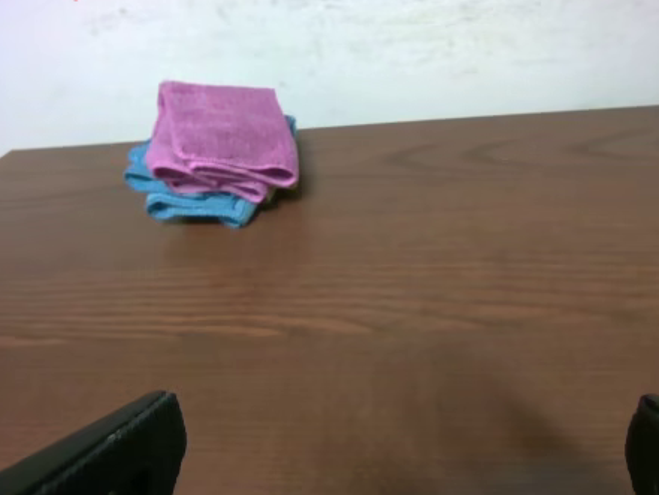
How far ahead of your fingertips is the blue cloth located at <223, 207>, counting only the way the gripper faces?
Roughly 13.4 in.
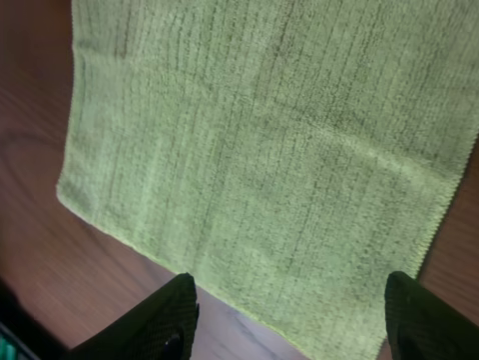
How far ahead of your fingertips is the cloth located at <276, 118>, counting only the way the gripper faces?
Roughly 5.4 in.
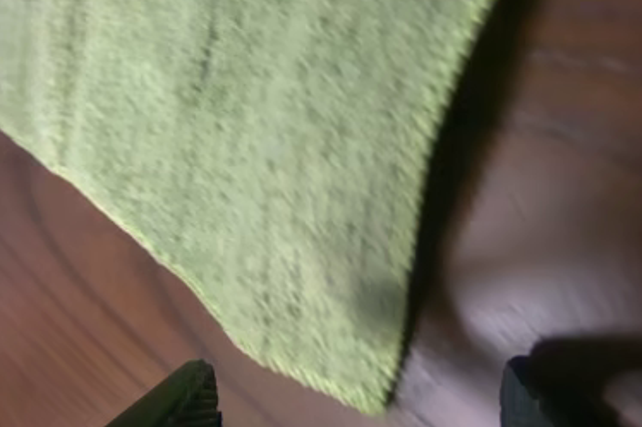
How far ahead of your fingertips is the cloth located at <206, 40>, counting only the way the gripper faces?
Roughly 2.7 in.
